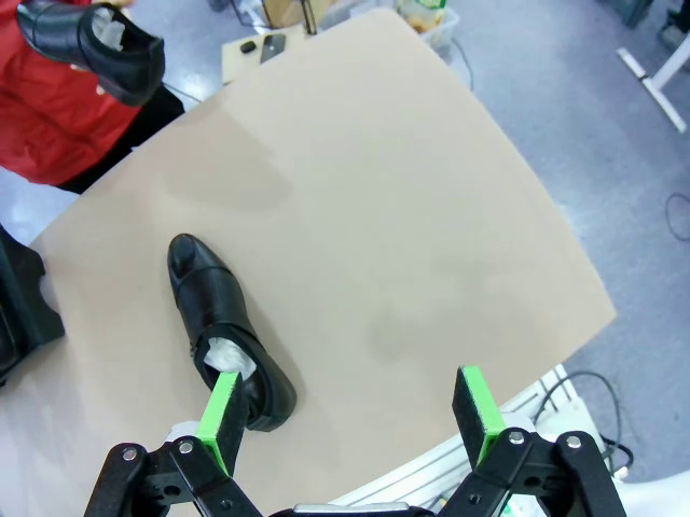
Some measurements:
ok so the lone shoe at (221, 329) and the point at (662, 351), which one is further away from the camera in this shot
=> point at (662, 351)
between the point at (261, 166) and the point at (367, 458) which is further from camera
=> point at (261, 166)
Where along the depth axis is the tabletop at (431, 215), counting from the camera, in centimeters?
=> 48.9
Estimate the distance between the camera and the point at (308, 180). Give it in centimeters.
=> 51.3
